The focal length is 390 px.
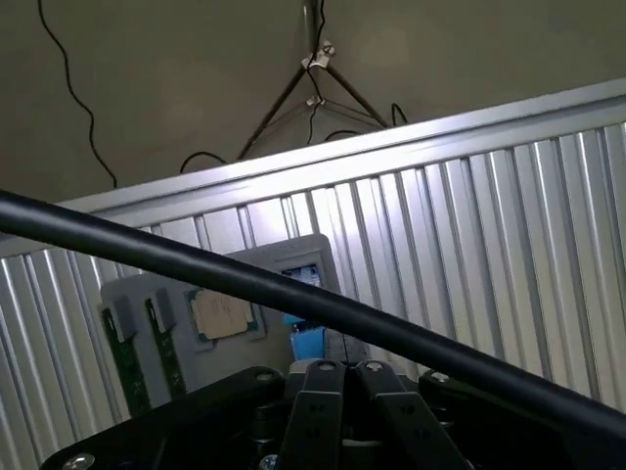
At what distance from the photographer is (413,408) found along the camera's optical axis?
87 millimetres

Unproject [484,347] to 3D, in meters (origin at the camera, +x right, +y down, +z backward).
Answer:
(0.157, 0.098, -0.348)

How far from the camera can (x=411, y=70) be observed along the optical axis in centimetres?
115.5

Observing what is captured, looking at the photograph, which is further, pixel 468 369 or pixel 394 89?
pixel 394 89

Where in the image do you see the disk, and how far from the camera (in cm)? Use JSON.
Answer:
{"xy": [308, 341], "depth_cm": 18.2}

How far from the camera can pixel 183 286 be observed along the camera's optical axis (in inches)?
12.87

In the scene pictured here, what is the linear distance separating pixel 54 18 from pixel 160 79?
37.4 centimetres

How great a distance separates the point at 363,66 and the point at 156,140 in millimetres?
664

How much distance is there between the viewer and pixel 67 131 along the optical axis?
1163mm

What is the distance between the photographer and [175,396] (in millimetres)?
329

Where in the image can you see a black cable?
(197,267)

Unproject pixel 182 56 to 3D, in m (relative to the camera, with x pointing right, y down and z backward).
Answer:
(-0.392, -0.550, -1.149)

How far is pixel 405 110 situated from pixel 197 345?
1.02m

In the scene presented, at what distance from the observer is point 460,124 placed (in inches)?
13.16

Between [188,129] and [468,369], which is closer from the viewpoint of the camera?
[468,369]

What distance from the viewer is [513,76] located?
1153mm

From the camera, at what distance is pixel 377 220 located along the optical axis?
0.34 meters

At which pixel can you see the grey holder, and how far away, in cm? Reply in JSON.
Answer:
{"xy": [279, 258], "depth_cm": 33.0}

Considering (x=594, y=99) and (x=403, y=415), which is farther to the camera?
(x=594, y=99)

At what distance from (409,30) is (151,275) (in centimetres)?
114.0
